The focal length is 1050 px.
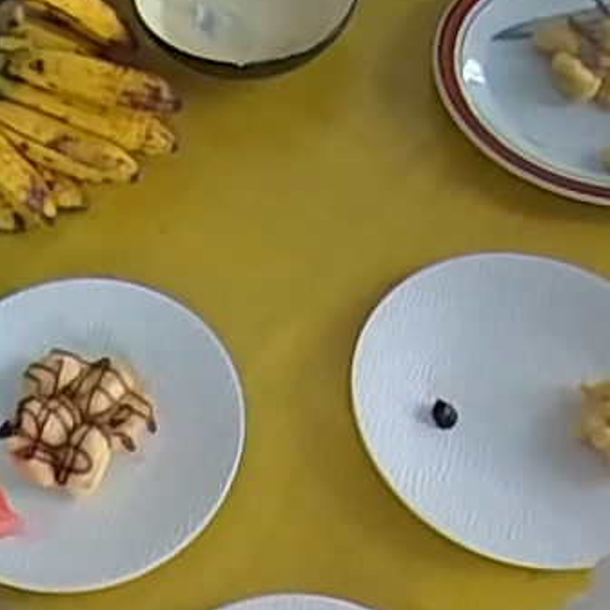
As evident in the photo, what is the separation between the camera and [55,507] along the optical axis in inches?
24.60

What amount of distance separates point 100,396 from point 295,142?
0.935 ft

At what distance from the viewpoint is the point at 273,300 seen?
0.757 metres

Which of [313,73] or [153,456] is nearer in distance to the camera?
[153,456]

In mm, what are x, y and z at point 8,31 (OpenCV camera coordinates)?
(-222, -205, 755)

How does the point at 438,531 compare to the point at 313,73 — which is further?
the point at 313,73

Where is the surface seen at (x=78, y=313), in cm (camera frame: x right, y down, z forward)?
(-15.0, 0.6, 68.9)

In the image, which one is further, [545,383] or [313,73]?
[313,73]

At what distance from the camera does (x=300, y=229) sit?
0.765 metres

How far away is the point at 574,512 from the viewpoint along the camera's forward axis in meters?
0.625

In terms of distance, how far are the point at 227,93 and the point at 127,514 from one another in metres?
0.350

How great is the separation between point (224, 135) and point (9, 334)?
0.248 meters

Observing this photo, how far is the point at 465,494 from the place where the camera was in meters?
0.635

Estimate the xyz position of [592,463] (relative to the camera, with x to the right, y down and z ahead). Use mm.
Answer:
(163, 90, 645)

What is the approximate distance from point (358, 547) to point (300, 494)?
0.045 metres

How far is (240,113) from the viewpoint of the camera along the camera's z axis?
82.2 cm

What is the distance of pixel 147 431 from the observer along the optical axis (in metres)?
0.652

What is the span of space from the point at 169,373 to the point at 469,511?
198mm

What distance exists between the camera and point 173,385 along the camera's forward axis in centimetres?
67.5

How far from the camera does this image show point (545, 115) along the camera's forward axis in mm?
792

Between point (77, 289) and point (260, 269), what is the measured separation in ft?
0.449
